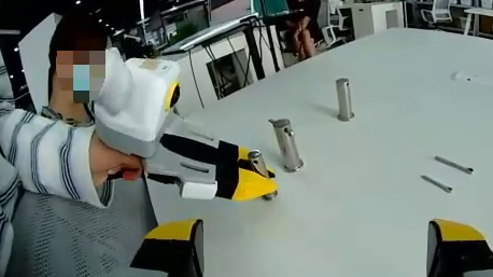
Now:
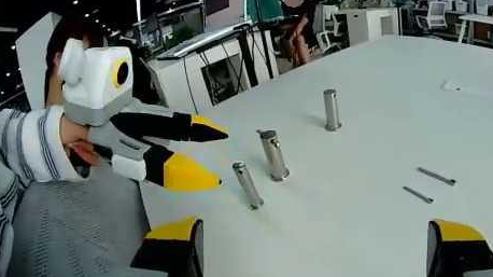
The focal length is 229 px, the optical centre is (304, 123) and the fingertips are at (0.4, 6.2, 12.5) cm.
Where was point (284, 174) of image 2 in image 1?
[298, 164]
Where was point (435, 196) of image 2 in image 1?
[453, 185]
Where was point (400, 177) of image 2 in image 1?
[416, 166]
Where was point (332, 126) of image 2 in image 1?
[344, 116]
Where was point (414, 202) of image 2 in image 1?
[432, 190]
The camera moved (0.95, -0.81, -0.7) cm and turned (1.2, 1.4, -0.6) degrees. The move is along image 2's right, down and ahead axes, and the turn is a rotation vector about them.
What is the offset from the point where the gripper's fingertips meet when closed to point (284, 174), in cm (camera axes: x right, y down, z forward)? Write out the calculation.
In image 1: (298, 164)
Lens distortion: small
With the camera's turn undone = (298, 164) rotated by (-1.2, -1.4, 0.6) degrees = (292, 169)
Parallax in x = 292 - 284 = 8 px, too small to triangulate
Depth ≈ 28.5 cm
Right of the camera ≈ -2.5 cm
Down from the camera ≈ 6.5 cm
From the fingertips = (right, down, depth) - fingertips = (-2.5, 6.5, 28.5) - (0.4, 6.2, 12.5) = (-2.9, 0.3, 16.0) cm
Is that point where the fingertips would close? no
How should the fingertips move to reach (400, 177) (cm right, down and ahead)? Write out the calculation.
In image 1: (416, 166)
Lens distortion: too large to triangulate
Depth ≈ 25.2 cm
Right of the camera ≈ 11.6 cm
Down from the camera ≈ 6.5 cm
From the fingertips = (right, down, depth) - fingertips = (11.6, 6.5, 25.2) - (0.4, 6.2, 12.5) = (11.2, 0.3, 12.7) cm
Is that point where the fingertips would close? no
